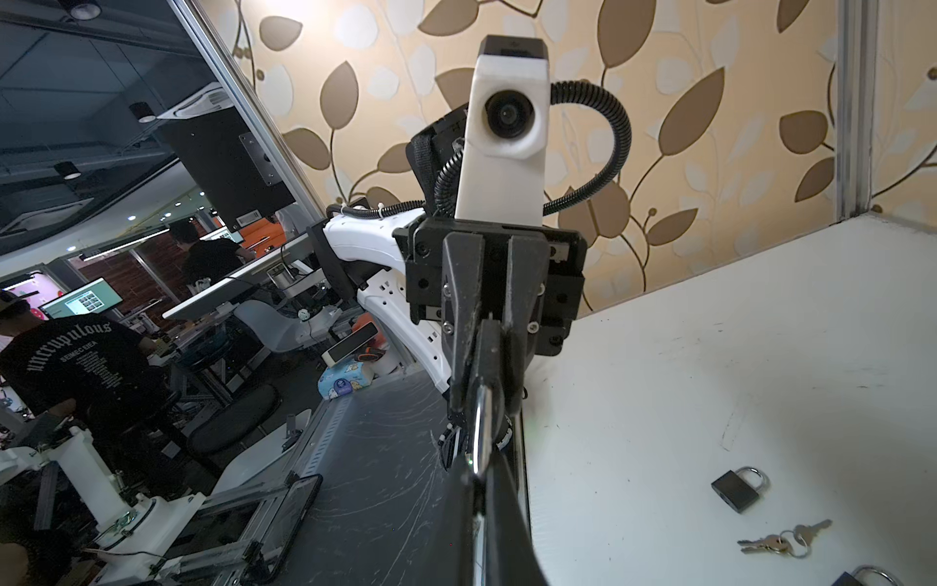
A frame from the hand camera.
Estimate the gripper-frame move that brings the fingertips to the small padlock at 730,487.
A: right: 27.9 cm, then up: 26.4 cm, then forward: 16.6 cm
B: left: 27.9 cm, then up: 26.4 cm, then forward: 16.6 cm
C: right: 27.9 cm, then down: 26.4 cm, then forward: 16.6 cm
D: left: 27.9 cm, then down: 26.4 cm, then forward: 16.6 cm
C
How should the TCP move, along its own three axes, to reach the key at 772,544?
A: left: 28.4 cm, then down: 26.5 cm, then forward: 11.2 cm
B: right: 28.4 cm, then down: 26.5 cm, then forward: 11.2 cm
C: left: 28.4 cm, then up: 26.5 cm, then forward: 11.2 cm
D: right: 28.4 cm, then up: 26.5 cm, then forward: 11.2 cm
B
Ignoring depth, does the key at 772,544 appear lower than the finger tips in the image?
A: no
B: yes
B
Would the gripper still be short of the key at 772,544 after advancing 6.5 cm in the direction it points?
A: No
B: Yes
B
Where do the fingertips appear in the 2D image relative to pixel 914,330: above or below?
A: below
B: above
A
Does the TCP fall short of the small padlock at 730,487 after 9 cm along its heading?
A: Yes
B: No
A
